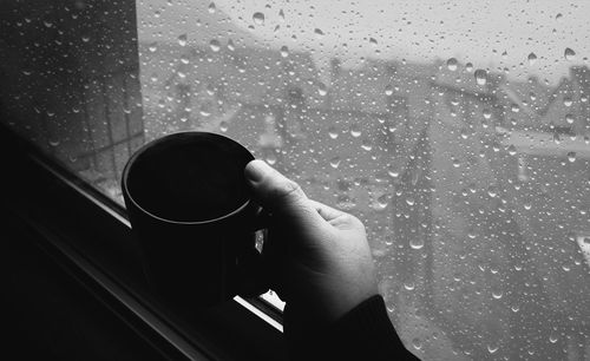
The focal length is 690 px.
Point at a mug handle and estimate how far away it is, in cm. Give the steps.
Pixel: (254, 261)
Edges: (249, 297), (261, 207)
Size in pixels = sqrt((261 - 249)**2 + (297 - 207)**2) = 91 px
True size ~ 6.2 cm
Distance from the camera = focal length * true size / size in pixels = 690 * 6.2 / 91 = 47.0 cm
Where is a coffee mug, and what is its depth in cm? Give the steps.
Pixel: (194, 217)
Edges: (177, 133), (210, 304)
Size in pixels = sqrt((210 - 177)**2 + (304 - 133)**2) = 174 px
True size ~ 11.0 cm
Distance from the camera = focal length * true size / size in pixels = 690 * 11.0 / 174 = 43.6 cm
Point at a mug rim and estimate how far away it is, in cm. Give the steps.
Pixel: (161, 140)
Edges: (123, 170), (250, 199)
Size in pixels = sqrt((250 - 123)**2 + (199 - 170)**2) = 130 px
True size ~ 8.0 cm
Distance from the camera = focal length * true size / size in pixels = 690 * 8.0 / 130 = 42.5 cm
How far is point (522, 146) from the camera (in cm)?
56.6
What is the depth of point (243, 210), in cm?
42.9
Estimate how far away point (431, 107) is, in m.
0.594
